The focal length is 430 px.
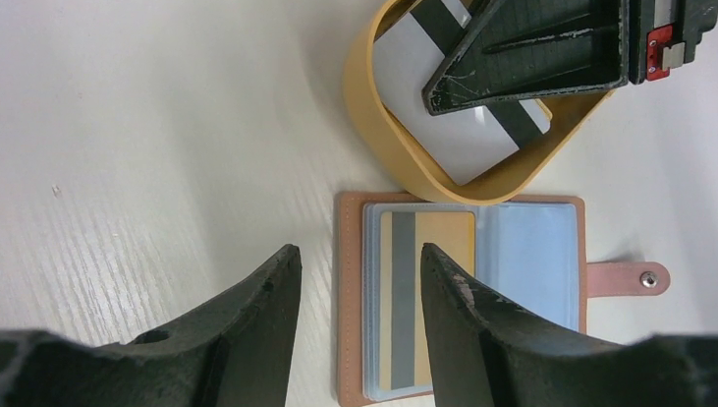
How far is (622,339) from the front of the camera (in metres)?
0.274

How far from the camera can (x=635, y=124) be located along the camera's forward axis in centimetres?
27.8

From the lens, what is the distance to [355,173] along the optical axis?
0.691 ft

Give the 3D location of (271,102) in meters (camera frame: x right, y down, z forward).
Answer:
(-0.041, -0.047, 0.197)

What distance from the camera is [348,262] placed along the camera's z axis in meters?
0.207

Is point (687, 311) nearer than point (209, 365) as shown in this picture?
No

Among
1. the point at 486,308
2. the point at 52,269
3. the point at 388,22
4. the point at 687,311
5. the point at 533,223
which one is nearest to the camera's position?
the point at 486,308

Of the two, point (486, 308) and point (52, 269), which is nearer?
point (486, 308)

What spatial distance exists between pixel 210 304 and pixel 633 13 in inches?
6.48

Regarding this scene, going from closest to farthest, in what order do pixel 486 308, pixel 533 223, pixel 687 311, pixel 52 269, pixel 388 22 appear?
pixel 486 308, pixel 52 269, pixel 388 22, pixel 533 223, pixel 687 311

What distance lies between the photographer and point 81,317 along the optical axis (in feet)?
0.562

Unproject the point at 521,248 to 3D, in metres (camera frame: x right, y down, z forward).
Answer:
(0.092, 0.025, 0.239)

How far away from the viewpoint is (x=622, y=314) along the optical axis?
27.4cm

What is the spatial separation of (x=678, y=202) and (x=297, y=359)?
28.0 centimetres

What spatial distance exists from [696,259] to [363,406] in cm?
26.4

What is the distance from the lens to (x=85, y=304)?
172 millimetres

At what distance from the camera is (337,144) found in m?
0.208

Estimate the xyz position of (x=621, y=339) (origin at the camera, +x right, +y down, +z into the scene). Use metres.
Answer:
(0.172, 0.089, 0.273)

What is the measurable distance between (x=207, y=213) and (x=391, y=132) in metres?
0.088

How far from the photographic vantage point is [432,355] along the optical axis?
0.119 meters

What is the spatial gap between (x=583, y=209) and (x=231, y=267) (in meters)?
0.211

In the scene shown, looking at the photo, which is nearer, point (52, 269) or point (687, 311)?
point (52, 269)
